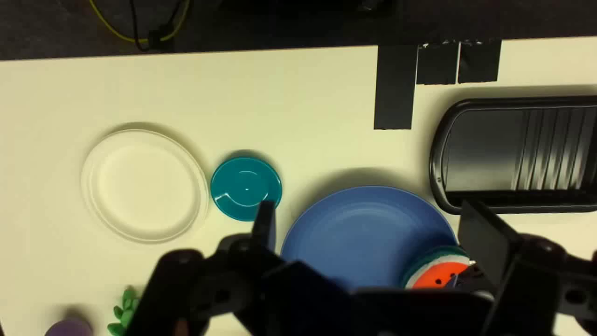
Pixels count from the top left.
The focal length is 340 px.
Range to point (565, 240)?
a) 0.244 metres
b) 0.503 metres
b
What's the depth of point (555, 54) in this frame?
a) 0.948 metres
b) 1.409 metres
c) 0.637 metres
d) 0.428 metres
d
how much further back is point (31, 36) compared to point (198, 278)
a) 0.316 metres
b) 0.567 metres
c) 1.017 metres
c
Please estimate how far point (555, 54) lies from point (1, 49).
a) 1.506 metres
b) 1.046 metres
a
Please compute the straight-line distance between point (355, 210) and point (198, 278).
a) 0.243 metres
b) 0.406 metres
b
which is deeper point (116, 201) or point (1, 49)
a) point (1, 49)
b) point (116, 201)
a
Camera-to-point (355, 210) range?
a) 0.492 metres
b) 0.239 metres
a
